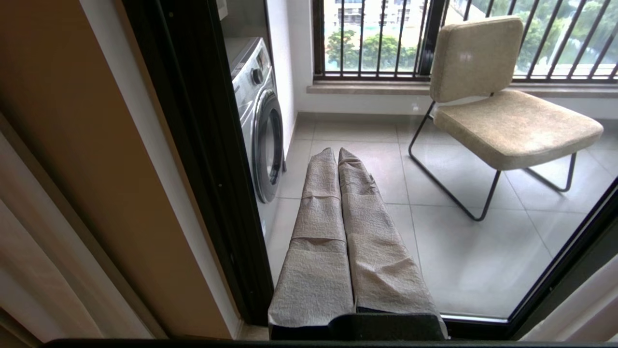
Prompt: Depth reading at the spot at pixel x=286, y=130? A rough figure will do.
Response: Approximately 6 ft.

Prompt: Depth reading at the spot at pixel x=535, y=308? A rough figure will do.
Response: Approximately 3 ft.

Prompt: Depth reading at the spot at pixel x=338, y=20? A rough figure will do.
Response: Approximately 6 ft.

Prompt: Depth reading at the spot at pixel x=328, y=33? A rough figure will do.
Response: Approximately 7 ft.

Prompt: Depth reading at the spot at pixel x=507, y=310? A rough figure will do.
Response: Approximately 4 ft.

